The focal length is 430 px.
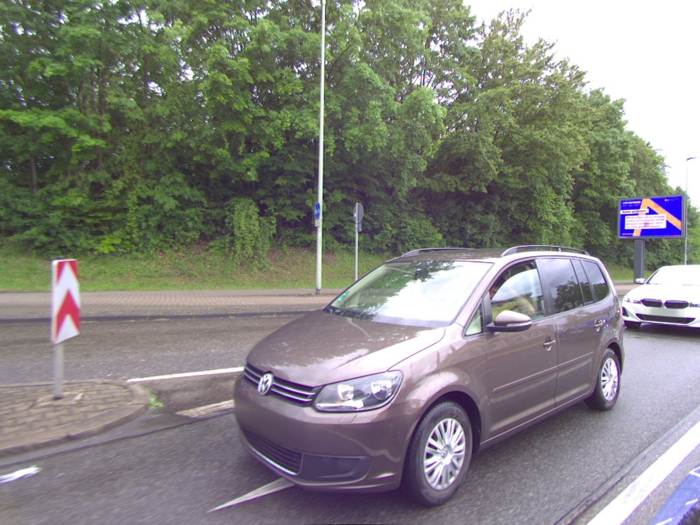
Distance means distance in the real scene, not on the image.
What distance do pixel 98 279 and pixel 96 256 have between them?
141cm

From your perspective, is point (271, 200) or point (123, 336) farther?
point (271, 200)

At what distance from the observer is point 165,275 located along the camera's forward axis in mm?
17202

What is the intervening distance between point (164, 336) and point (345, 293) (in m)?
5.31

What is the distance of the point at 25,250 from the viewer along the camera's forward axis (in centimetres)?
1660

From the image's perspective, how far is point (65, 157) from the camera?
15645 millimetres

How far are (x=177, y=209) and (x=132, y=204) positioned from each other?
65.0 inches

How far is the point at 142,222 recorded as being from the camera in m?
17.3

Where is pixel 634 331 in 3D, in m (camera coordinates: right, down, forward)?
(6.06, 1.41, 9.20)

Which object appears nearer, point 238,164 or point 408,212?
point 238,164

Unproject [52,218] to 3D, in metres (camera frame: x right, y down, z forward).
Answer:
(-10.72, -1.54, 15.78)

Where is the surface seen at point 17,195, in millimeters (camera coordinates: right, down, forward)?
(-12321, -2375, 16227)

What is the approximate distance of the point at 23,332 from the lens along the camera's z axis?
8306mm

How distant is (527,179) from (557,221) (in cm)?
565

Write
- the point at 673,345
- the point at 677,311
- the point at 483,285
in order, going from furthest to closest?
1. the point at 677,311
2. the point at 673,345
3. the point at 483,285

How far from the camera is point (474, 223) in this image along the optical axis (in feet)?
82.6

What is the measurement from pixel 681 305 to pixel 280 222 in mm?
16458

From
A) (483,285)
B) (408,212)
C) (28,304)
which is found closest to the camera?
(483,285)

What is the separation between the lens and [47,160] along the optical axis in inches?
650

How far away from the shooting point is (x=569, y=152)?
77.2 ft

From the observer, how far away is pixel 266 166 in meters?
19.9

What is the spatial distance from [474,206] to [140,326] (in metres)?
20.5

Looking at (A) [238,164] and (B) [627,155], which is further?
(B) [627,155]
